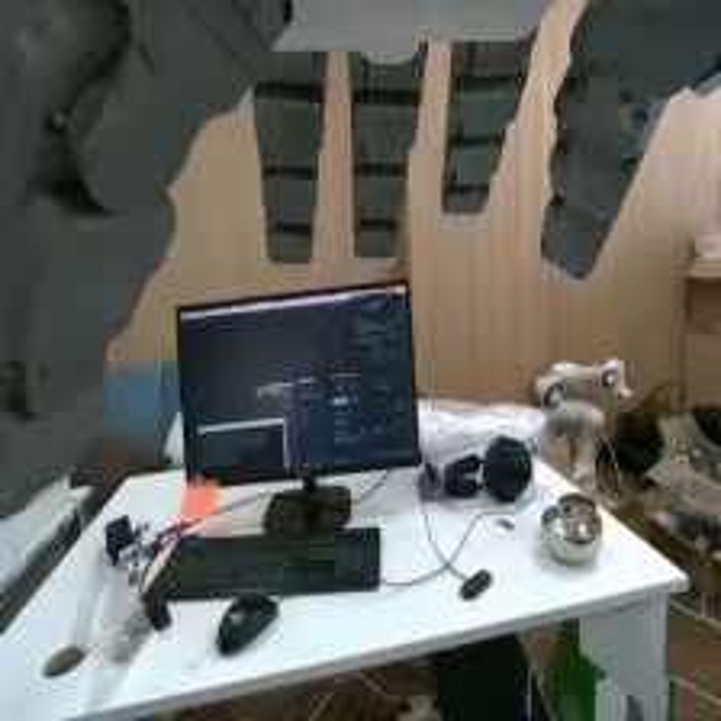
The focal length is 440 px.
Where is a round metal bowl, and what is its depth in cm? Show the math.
Position in the image: (571, 529)
Edges: (545, 534), (600, 534)
Size in the image = 600 - 545 = 55 px
True size ≈ 10.1 cm
Distance from the camera = focal length * true size / size in the image = 440 * 10.1 / 55 = 80.8 cm
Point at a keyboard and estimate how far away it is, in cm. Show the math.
Position in the image: (281, 564)
Edges: (156, 572), (378, 555)
Size in the image = sqrt((378 - 156)^2 + (572 - 555)^2) = 223 px
True size ≈ 44.5 cm
Distance from the camera = focal length * true size / size in the image = 440 * 44.5 / 223 = 87.8 cm
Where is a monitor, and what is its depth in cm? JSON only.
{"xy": [297, 387], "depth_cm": 101.9}
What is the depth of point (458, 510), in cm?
101.3
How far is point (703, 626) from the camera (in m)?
1.77
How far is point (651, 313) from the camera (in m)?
3.04
